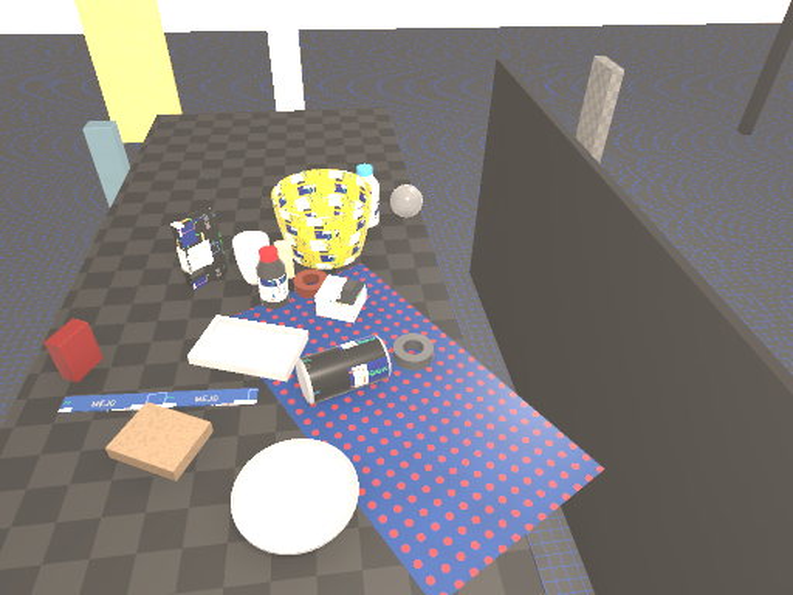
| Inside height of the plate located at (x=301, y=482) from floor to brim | 0.6 inches |
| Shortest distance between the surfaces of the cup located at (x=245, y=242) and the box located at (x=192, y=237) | 1.1 inches |
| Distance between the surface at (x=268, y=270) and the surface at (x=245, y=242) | 4.9 inches |
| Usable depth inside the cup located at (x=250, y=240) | 3.0 inches |
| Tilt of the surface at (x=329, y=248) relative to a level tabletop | 79° |
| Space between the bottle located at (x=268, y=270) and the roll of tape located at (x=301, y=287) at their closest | 0.6 inches |
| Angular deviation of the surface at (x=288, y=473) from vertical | 90° |
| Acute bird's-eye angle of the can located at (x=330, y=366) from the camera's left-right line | 26° |
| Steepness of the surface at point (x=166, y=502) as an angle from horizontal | 0° |
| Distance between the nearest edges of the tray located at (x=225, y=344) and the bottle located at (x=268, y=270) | 2.1 inches |
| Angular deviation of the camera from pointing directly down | 51° |
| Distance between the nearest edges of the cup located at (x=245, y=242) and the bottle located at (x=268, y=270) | 0.9 inches |
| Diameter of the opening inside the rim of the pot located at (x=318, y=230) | 6.8 inches |
